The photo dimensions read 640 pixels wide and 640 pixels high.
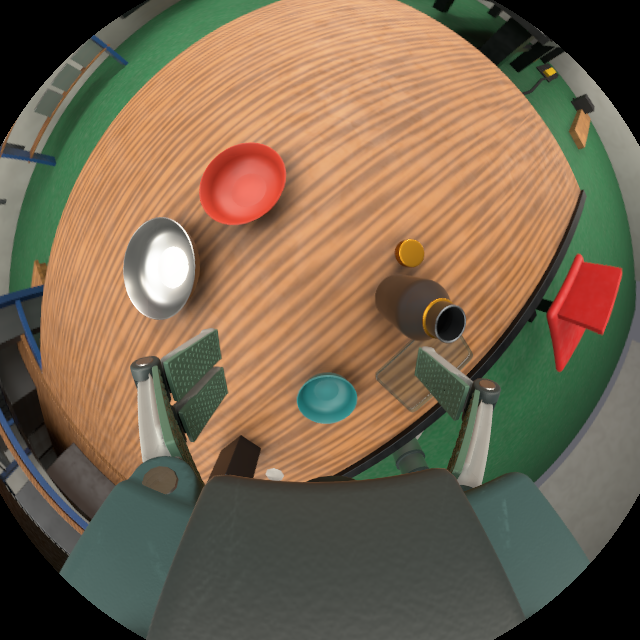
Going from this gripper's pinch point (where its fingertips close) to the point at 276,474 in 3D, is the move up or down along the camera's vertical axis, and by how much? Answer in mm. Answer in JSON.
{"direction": "up", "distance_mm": 16}

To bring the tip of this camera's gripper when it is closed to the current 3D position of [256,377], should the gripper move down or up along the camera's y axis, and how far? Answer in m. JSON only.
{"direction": "down", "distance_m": 0.072}

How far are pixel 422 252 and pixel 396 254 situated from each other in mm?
44

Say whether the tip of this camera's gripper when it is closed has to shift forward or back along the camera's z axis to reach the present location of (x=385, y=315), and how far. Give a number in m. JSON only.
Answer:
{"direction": "forward", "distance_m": 0.136}

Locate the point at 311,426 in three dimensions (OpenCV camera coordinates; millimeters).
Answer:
(-18, 223, 422)

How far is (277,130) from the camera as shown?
0.276 metres

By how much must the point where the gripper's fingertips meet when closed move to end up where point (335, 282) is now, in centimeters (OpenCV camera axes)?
(2.5, -9.6, 17.6)

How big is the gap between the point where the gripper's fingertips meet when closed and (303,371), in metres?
0.225

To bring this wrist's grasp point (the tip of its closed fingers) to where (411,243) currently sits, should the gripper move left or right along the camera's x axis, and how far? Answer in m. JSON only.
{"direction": "right", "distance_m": 0.144}

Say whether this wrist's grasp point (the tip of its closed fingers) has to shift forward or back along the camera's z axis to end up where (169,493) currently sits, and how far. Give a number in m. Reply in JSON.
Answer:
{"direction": "back", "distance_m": 0.142}

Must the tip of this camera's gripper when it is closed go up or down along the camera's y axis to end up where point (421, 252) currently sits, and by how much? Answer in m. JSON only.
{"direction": "up", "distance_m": 0.144}

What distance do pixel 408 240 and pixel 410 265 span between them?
0.040m

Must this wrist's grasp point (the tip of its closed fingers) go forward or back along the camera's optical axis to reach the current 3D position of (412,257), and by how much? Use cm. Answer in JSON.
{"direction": "forward", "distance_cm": 14.5}

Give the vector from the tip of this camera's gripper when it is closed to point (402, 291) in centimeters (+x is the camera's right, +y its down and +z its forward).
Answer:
(9.9, -7.0, 7.6)

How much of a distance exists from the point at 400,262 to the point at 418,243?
0.144 ft

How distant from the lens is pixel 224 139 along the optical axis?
276 mm

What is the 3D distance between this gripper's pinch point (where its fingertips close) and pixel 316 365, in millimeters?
218

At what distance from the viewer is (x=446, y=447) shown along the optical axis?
1.401m

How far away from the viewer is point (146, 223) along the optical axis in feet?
0.845

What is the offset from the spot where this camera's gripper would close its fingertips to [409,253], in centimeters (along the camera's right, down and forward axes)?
(14.1, -14.1, 14.3)
